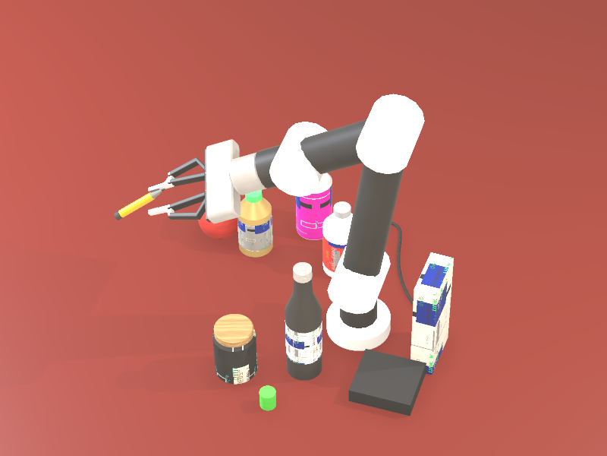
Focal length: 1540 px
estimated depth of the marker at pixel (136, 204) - 2.60 m
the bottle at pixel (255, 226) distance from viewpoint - 2.73 m
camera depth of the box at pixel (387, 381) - 2.52 m
